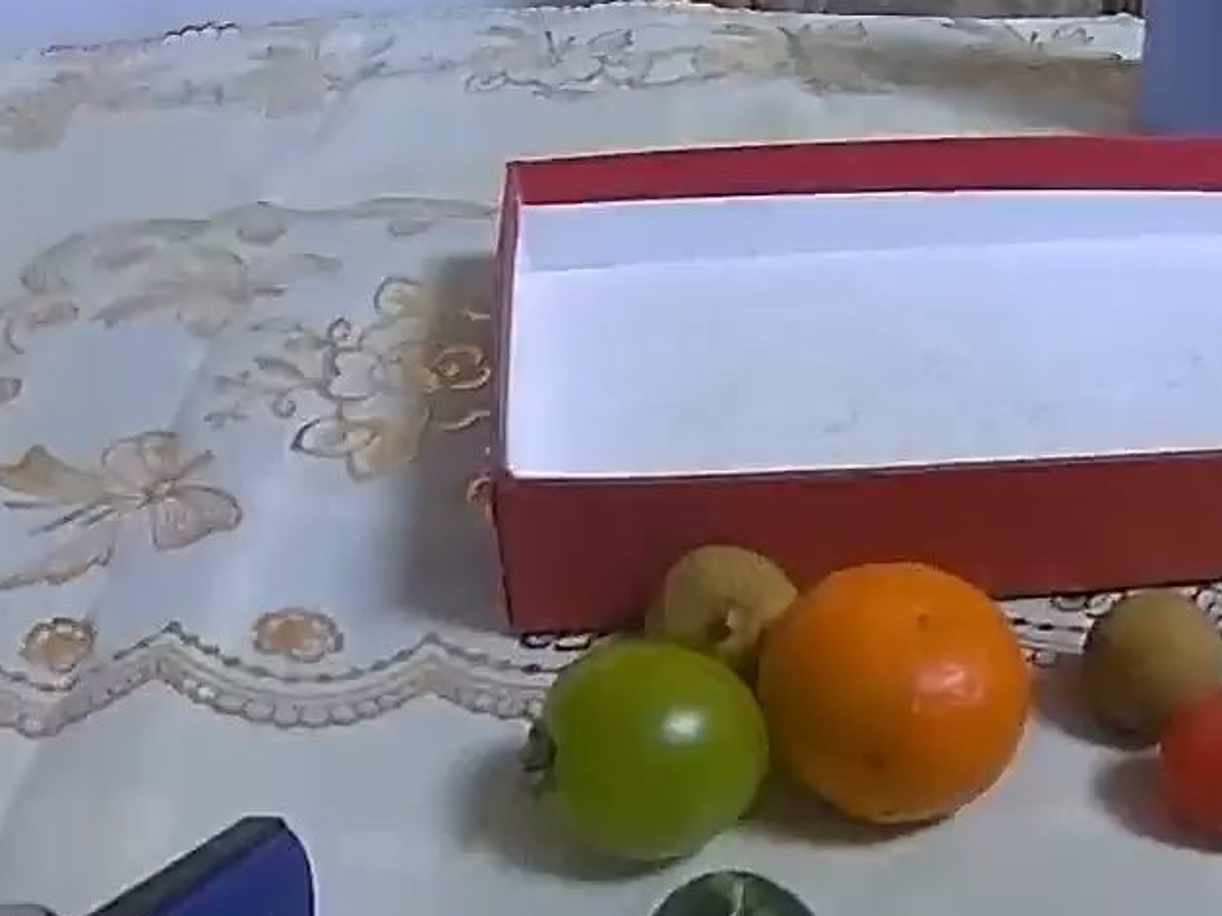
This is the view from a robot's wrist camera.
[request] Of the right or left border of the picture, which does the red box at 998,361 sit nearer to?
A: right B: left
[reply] A
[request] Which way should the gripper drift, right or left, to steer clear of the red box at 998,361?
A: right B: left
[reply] B
